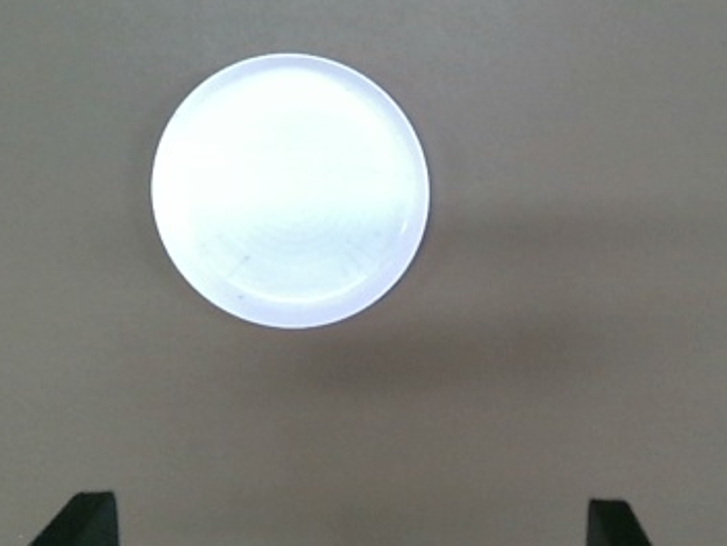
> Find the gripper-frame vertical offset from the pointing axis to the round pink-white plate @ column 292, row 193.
37 millimeters up
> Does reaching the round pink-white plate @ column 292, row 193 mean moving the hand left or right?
left
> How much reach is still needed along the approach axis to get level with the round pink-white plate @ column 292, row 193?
roughly 395 millimeters
